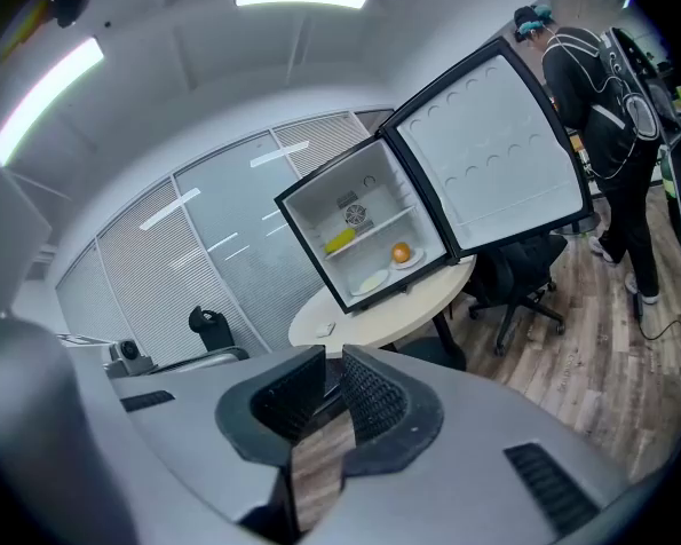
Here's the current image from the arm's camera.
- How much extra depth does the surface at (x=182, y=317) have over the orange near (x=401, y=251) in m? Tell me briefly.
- The extra depth of the surface at (x=182, y=317) over the orange near (x=401, y=251) is 0.533 m.
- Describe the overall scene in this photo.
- A gripper with dark jaws faces a small open fridge in an office-like room, with some food inside the fridge. A person in dark clothes and a cap stands on the right, with their back mostly to the camera. Behind are glass partitions with blinds, and bright strip lights shine on the ceiling.
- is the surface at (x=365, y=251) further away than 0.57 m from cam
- yep
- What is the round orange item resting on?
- It is resting on a white plate.
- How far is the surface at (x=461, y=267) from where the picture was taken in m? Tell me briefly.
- The surface at (x=461, y=267) lies at roughly 0.470 m from the camera.
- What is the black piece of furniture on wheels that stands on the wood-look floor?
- An office chair
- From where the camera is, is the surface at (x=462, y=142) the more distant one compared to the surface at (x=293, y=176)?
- nope
